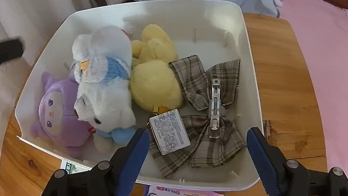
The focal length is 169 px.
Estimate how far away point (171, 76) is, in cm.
19.1
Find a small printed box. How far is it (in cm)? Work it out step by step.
Position in the image: (169, 130)
Endpoints: (162, 113), (176, 150)
Size in pixels = √((176 - 162)² + (150 - 113)²) = 40 px
Physical size ≈ 4.0 cm
Distance from the camera = focal length × physical size / size in pixels = 169 × 4.0 / 40 = 16.9 cm
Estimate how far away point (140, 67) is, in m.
0.182
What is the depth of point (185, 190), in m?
0.135
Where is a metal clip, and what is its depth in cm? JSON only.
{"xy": [215, 106], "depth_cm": 20.1}
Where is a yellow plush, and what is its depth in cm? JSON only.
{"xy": [155, 84], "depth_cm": 18.3}
